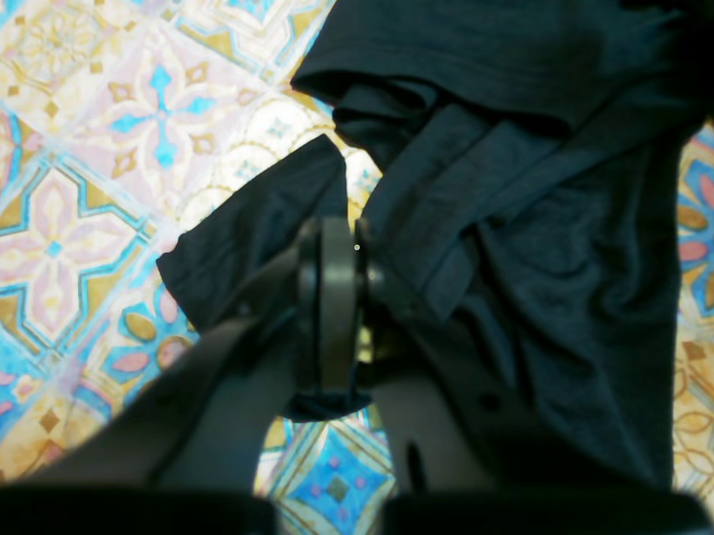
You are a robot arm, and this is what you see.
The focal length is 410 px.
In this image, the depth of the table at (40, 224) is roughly 20 cm.
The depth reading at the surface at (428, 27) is 20 cm.
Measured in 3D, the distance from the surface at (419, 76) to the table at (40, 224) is 20 cm.
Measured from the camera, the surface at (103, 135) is 21 cm away.
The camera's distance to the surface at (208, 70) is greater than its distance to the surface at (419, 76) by 4 cm.
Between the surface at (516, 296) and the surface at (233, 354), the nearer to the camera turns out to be the surface at (233, 354).
